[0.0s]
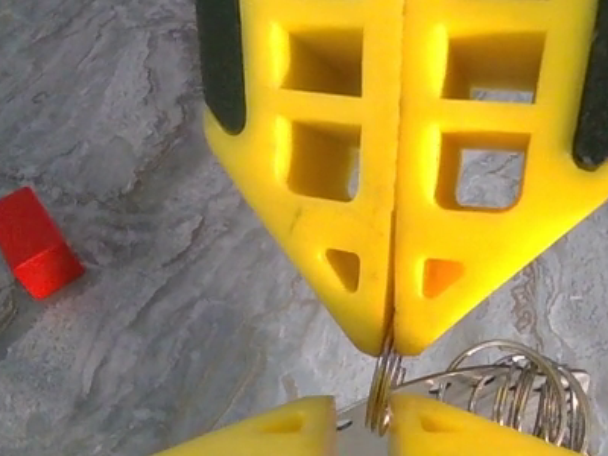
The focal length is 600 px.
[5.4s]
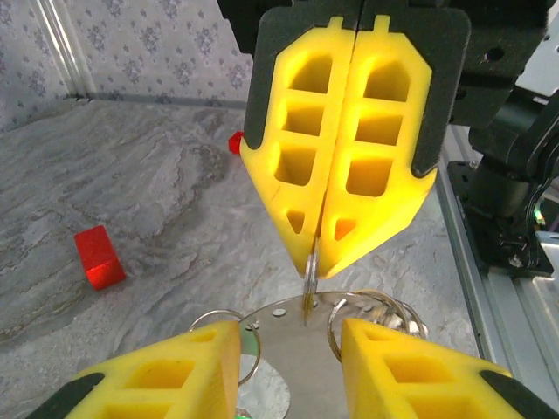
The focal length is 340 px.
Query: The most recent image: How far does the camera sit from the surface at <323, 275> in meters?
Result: about 0.089 m
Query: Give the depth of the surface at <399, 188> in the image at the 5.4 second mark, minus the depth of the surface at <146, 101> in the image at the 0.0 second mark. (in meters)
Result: -0.372 m
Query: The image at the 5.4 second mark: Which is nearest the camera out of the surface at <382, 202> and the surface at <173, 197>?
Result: the surface at <382, 202>
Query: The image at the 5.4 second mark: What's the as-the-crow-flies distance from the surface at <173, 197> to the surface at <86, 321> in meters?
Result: about 0.183 m
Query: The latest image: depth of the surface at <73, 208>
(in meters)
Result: about 0.427 m
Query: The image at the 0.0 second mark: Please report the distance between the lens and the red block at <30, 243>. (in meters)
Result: about 0.334 m
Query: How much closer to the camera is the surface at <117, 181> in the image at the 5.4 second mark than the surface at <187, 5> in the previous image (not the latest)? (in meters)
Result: 0.073 m
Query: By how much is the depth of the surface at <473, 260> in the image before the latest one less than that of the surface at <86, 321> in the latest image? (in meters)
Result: 0.235 m
